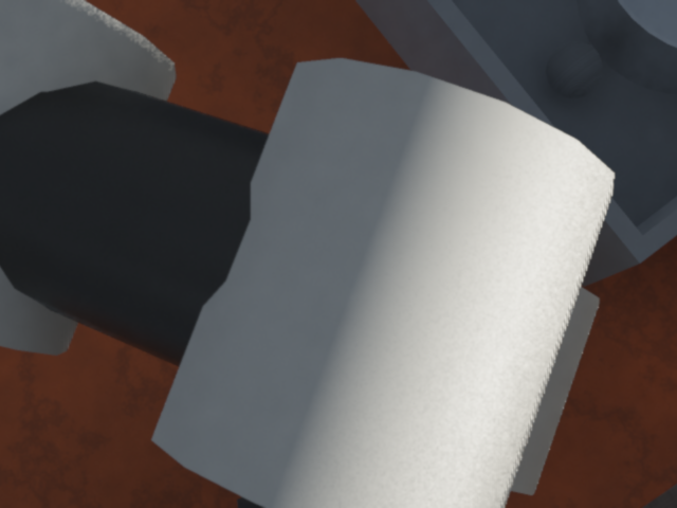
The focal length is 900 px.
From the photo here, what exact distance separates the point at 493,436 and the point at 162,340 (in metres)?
0.10

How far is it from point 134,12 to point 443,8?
0.31 meters

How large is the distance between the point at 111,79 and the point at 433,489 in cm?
17.3

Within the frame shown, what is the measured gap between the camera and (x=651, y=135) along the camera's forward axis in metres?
0.70

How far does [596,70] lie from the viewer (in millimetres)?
669

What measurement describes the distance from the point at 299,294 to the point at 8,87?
0.417ft

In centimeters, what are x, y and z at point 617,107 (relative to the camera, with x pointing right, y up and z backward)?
(22.0, 11.6, -70.1)

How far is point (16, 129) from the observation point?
10.96 inches

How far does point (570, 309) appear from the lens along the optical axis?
25.6 cm

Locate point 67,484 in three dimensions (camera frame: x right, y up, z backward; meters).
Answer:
(-0.210, -0.178, -0.702)

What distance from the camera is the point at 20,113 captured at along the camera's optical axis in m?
0.28

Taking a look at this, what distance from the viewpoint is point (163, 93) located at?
33.2cm

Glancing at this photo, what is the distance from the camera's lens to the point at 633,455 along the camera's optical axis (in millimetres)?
672

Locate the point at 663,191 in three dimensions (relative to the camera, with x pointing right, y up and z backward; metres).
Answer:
(0.254, 0.049, -0.691)

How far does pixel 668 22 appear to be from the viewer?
2.304 feet

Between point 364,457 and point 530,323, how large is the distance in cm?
5.6

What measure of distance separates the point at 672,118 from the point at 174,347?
0.55 m

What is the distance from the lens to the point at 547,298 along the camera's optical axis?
0.23 meters
